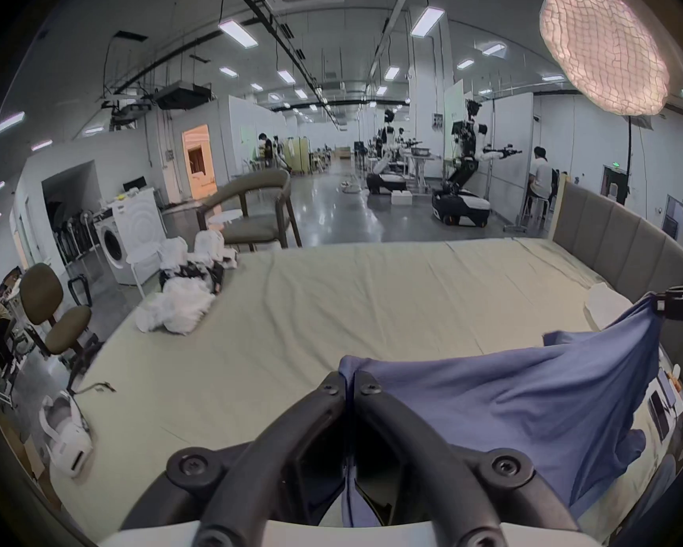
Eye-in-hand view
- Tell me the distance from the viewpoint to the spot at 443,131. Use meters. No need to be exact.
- about 4.36 m
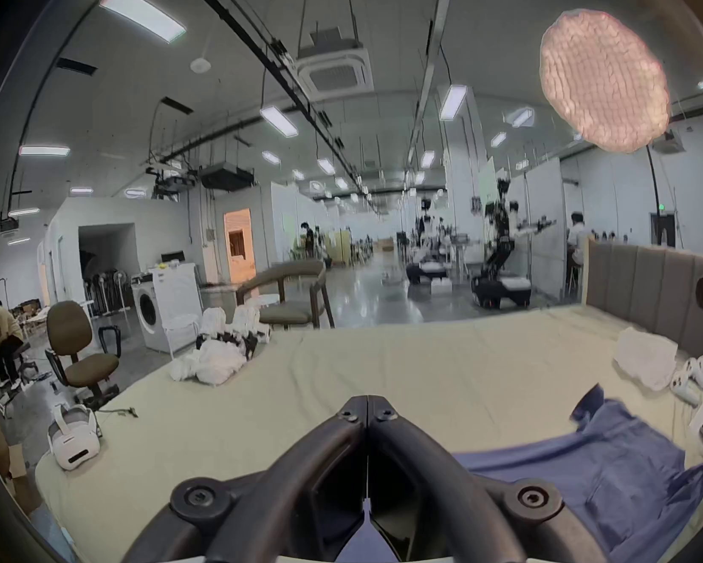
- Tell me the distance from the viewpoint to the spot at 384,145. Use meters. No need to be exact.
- about 7.09 m
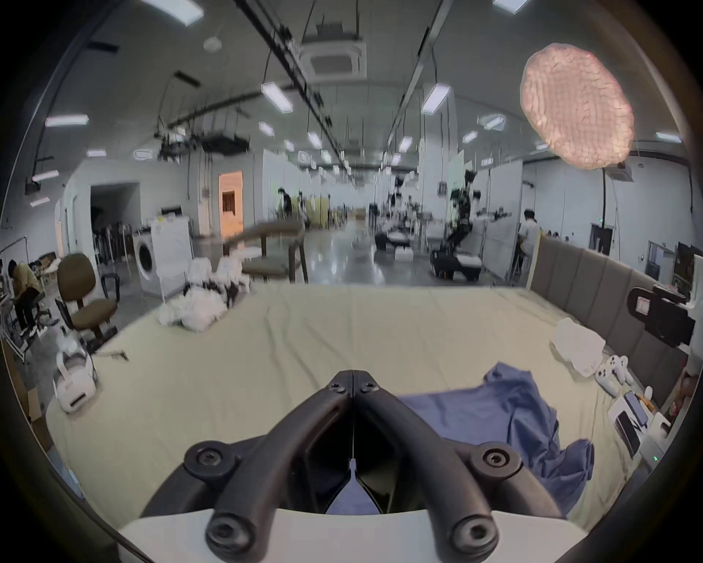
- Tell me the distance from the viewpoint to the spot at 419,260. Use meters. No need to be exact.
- about 3.48 m
